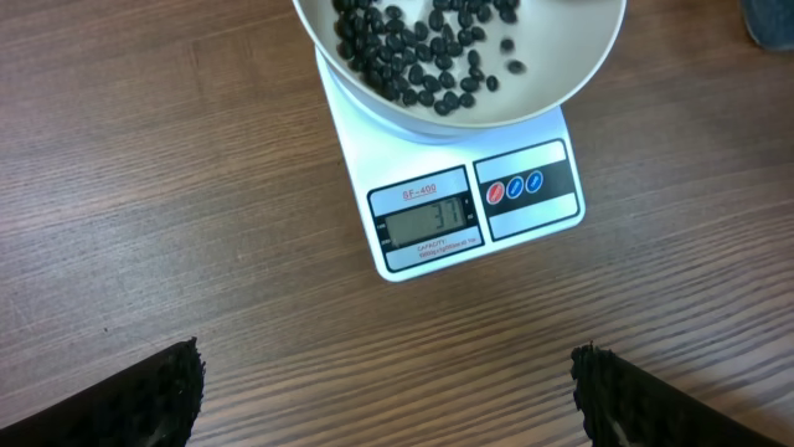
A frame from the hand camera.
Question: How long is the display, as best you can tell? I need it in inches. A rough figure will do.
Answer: Approx. 2 inches.

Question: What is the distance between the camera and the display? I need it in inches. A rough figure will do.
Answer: Approx. 10 inches.

